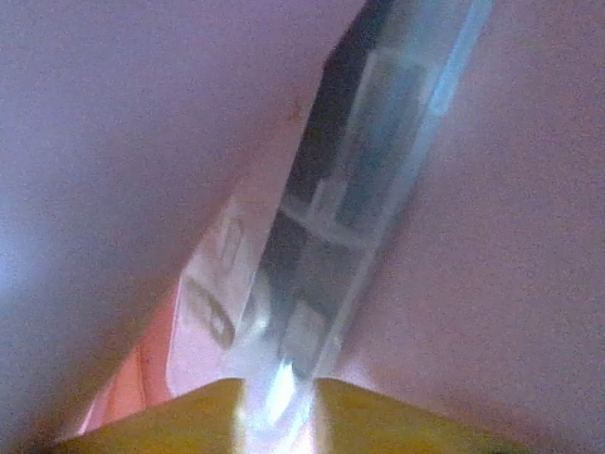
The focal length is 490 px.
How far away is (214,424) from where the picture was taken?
0.236ft

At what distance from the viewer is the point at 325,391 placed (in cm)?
8.3

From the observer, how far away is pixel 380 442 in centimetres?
7.0

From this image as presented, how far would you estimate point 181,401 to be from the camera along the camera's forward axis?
3.12 inches

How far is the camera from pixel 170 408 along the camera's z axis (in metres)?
0.077

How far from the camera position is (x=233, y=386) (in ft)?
0.279

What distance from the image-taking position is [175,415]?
7.5 centimetres

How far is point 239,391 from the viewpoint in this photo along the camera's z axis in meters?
0.084
